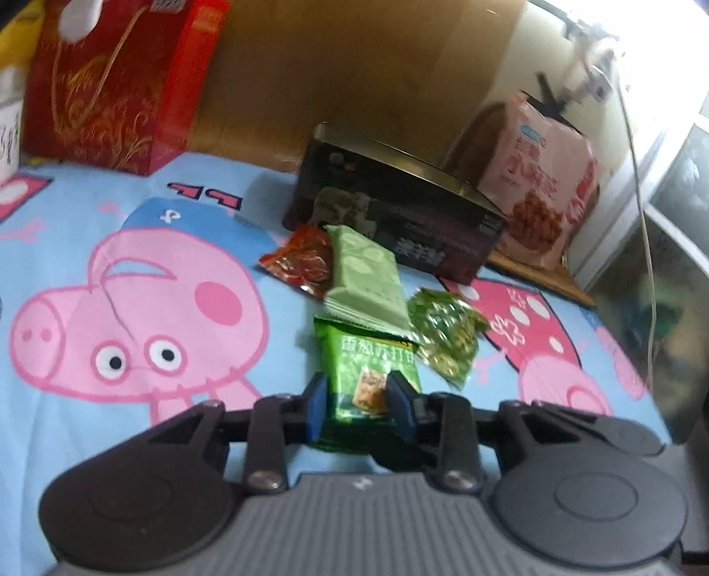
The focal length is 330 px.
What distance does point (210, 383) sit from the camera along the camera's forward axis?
144 mm

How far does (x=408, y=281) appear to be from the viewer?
29.0 centimetres

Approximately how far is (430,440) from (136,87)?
345 mm

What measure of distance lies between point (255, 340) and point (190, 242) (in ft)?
0.317

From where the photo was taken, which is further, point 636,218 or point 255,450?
point 636,218

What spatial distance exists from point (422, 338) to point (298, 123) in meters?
0.318

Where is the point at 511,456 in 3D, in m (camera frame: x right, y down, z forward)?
(0.040, 0.041, 0.075)

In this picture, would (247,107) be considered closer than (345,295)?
No

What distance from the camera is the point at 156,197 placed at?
0.233 m

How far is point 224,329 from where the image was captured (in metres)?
0.171

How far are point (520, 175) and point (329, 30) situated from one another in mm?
320

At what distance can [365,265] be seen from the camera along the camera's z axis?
21.9 centimetres

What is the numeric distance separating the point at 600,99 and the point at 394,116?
350 mm

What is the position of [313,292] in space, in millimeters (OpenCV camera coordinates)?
(-33, -8, 222)

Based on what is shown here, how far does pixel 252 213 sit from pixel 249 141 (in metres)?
0.168

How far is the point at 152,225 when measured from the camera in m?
0.205

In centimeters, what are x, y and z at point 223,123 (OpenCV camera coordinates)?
(-17.5, -22.8, 34.5)

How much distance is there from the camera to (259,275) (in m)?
0.215

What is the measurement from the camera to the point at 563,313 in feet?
1.343

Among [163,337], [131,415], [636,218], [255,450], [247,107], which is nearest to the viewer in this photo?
[255,450]

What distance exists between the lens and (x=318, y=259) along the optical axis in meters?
0.245

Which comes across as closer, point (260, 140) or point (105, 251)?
point (105, 251)

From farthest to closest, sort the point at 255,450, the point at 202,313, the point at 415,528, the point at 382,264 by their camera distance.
the point at 382,264 → the point at 202,313 → the point at 255,450 → the point at 415,528
